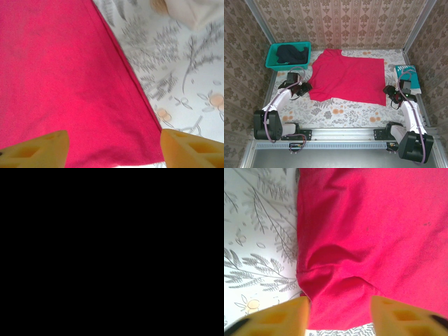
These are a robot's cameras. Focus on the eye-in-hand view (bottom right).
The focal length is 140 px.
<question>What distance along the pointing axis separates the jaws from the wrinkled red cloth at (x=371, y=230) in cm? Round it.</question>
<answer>12 cm</answer>
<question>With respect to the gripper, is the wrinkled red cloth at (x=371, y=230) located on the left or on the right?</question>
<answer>right</answer>
